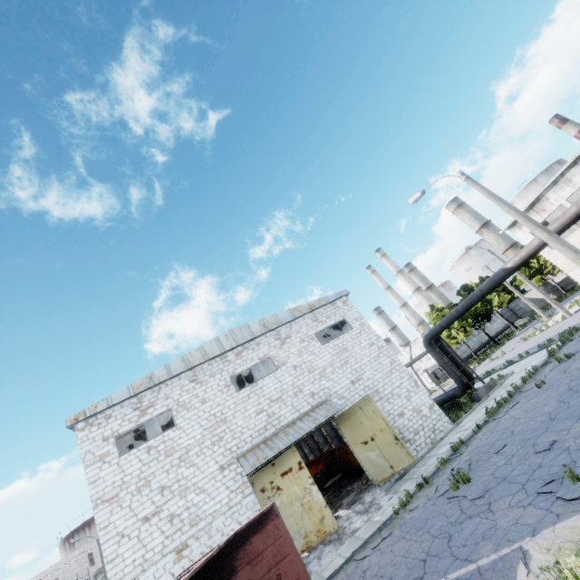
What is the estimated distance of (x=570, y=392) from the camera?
439 inches

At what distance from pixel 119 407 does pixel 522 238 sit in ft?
128

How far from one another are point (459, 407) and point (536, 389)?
7.26m

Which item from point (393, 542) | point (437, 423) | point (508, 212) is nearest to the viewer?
point (393, 542)

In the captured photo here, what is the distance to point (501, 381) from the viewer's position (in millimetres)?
20000

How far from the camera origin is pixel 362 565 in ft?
31.4

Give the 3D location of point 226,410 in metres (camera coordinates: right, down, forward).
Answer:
(-3.64, 6.83, 16.50)

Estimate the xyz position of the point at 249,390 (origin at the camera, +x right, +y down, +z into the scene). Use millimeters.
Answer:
(-2414, 5994, 17359)

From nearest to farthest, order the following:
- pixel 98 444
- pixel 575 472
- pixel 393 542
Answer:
pixel 575 472
pixel 393 542
pixel 98 444

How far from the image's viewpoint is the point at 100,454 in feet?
47.2

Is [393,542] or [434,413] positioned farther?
[434,413]

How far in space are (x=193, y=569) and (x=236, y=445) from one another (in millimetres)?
9613

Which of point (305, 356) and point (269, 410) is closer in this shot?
point (269, 410)

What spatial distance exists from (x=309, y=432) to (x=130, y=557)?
955cm

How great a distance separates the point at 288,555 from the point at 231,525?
7.28m

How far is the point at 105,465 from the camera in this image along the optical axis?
14.2m

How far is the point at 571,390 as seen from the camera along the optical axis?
1131 cm

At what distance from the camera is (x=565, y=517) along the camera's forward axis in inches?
230

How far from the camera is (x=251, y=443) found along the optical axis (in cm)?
1571

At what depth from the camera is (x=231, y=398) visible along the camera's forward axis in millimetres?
16922

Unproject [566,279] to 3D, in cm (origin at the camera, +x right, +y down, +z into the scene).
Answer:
(4535, -171, 4750)

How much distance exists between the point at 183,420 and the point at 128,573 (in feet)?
20.0

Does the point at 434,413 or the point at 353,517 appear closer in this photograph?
the point at 353,517
